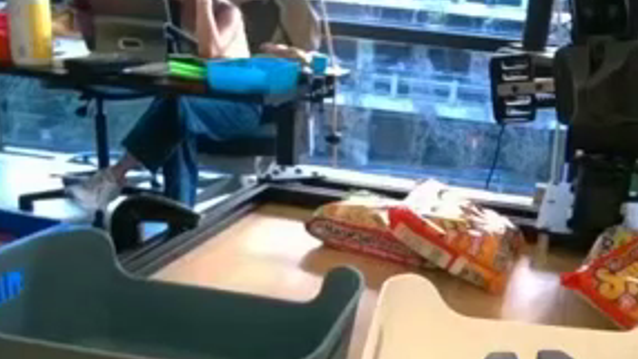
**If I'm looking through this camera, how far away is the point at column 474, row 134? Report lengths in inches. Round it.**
129 inches

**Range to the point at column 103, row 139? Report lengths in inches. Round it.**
131 inches

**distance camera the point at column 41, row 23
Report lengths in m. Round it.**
2.33 metres

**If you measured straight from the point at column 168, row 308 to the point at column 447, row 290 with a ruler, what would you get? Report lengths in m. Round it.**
0.24 metres

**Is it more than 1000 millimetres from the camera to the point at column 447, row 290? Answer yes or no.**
no

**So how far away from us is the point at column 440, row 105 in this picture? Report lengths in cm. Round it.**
331 centimetres

